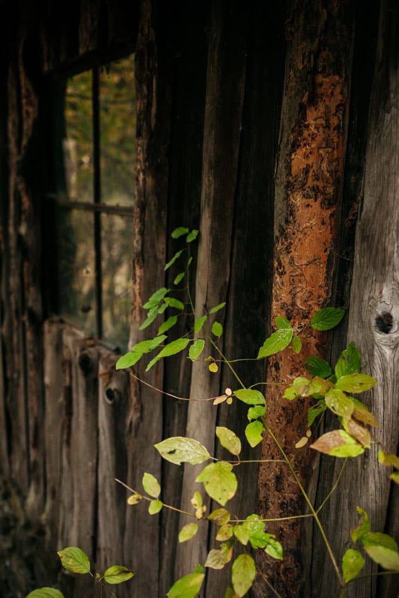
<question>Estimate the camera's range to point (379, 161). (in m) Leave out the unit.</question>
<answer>1.18</answer>
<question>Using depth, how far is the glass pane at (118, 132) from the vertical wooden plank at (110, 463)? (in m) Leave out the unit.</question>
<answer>0.89</answer>
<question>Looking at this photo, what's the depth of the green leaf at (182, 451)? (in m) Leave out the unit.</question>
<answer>1.23</answer>
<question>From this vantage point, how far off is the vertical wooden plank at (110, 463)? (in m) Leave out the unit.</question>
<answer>1.78</answer>
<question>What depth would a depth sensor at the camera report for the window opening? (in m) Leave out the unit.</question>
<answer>1.87</answer>
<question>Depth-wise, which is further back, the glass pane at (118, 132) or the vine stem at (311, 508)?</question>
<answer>glass pane</answer>
